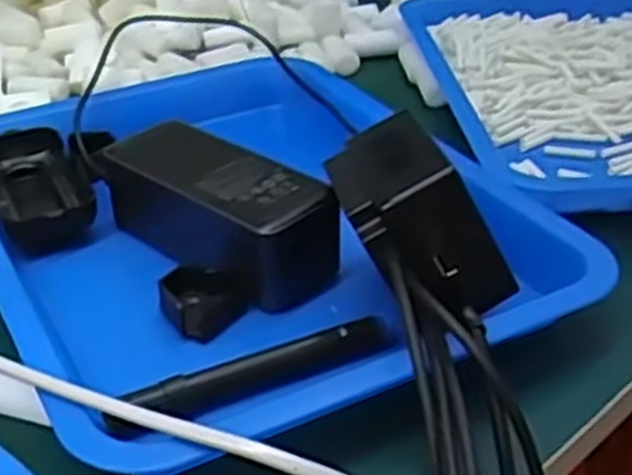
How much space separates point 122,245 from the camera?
0.497 meters

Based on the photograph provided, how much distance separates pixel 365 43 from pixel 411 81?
0.060 m

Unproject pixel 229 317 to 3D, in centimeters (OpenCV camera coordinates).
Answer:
(-4.1, 3.8, 43.1)

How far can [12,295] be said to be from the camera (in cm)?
40.1

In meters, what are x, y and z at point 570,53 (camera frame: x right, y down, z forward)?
(0.182, -0.132, 0.661)

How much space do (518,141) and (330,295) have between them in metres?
0.204

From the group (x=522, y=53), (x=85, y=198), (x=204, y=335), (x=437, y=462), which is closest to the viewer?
(x=437, y=462)

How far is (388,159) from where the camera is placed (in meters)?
0.397

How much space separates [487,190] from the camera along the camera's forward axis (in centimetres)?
47.6

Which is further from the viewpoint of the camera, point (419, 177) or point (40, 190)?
point (40, 190)

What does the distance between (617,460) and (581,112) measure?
728 millimetres

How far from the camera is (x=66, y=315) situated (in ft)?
1.420

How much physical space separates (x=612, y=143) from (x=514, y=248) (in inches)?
6.47

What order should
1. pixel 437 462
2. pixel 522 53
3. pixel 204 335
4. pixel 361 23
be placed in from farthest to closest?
pixel 361 23
pixel 522 53
pixel 204 335
pixel 437 462

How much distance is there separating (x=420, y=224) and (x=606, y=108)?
28.1cm

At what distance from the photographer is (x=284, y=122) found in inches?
25.03

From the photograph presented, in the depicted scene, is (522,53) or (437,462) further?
(522,53)

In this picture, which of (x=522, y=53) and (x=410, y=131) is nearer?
(x=410, y=131)

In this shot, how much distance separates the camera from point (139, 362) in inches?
16.03

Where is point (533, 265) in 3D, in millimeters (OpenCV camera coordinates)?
(104, 13, 441)

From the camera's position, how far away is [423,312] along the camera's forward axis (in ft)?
1.177

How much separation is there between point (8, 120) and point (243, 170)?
18.3 cm

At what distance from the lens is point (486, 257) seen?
392 mm
